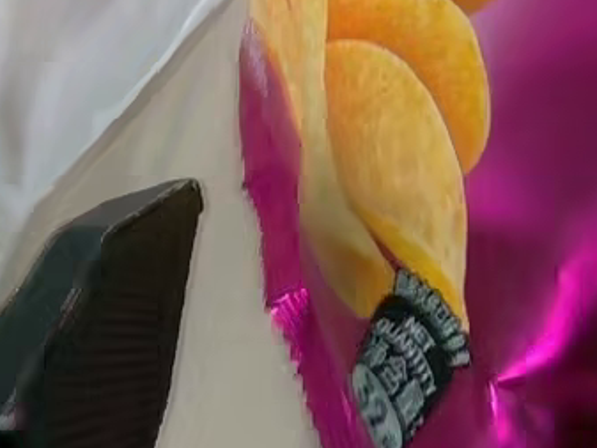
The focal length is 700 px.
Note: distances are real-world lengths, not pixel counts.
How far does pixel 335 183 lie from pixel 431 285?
0.061 feet

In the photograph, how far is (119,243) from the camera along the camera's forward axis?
77 millimetres

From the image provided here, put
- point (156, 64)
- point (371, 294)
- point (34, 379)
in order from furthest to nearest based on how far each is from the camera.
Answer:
point (156, 64) > point (371, 294) > point (34, 379)

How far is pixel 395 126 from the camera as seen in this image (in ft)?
0.275

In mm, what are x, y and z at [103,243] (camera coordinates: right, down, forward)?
(-20, 2, 75)

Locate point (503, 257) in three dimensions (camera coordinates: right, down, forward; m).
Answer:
(0.023, 0.004, 0.076)

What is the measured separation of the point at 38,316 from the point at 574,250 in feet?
0.172

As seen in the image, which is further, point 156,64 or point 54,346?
point 156,64

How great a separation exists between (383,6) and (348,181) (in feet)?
0.074

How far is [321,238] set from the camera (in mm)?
98

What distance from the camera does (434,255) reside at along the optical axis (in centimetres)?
8.1

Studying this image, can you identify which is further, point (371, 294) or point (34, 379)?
point (371, 294)

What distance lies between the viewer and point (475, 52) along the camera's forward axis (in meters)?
0.081

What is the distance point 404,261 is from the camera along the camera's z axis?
84mm

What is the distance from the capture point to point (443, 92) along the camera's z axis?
0.267 feet

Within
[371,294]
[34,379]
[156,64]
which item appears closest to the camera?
[34,379]

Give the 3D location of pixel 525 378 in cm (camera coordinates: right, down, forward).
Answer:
(2.4, 1.6, 7.3)

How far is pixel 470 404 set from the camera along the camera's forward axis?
77 millimetres

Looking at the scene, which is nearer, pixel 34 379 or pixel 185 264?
pixel 34 379

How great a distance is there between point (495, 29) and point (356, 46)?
0.017 meters

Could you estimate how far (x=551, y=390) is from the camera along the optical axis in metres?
0.073

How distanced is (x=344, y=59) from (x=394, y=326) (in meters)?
0.034
